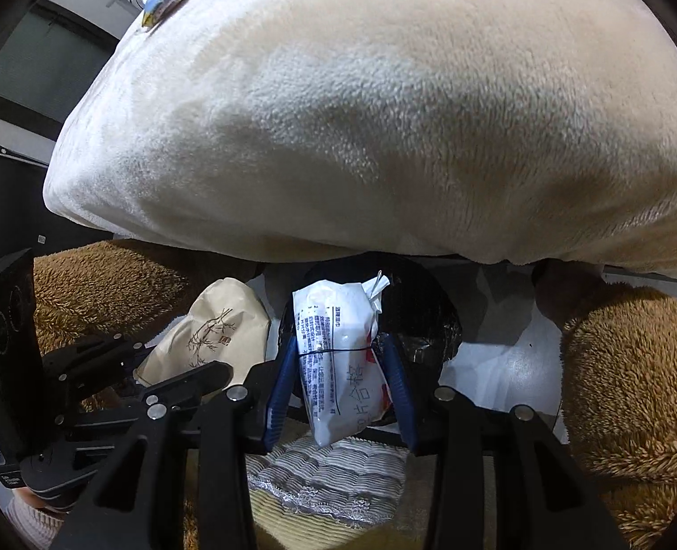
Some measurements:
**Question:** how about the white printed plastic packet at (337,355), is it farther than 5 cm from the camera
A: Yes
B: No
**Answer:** A: Yes

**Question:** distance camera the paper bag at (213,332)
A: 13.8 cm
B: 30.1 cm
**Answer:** A: 13.8 cm

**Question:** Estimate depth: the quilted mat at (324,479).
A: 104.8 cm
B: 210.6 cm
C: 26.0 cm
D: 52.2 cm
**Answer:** C: 26.0 cm

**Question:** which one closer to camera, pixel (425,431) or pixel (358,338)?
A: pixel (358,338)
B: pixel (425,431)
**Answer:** B: pixel (425,431)

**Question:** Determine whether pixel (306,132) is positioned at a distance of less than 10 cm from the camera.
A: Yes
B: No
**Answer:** A: Yes

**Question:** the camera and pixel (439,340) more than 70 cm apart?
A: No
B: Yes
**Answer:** A: No

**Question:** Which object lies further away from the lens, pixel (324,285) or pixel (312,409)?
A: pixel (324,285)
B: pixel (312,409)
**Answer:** A: pixel (324,285)

